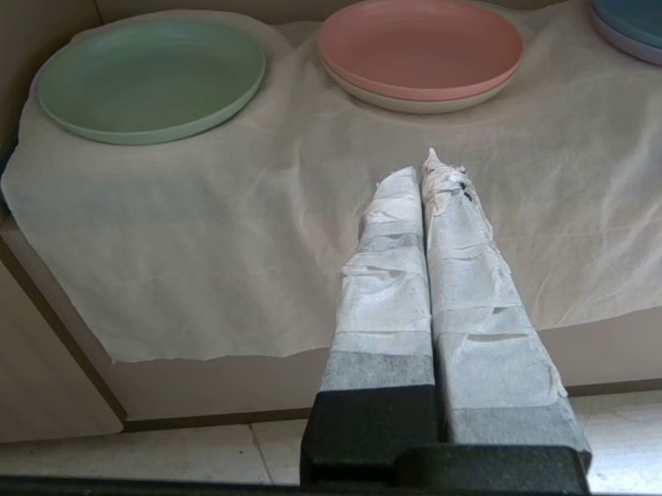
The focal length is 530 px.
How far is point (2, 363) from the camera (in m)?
0.543
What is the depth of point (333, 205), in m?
0.440
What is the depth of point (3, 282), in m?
0.460
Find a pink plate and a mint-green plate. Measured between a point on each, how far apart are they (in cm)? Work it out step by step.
Pink plate: at (420, 48), depth ≈ 51.9 cm
Mint-green plate: at (144, 85), depth ≈ 48.0 cm
Offset across the image ≈ 26.1 cm
Depth offset = 51.9 − 48.0 = 3.9 cm
Total distance = √(offset across the image² + depth offset²) = √(26.1² + 3.9²) = 26.4 cm
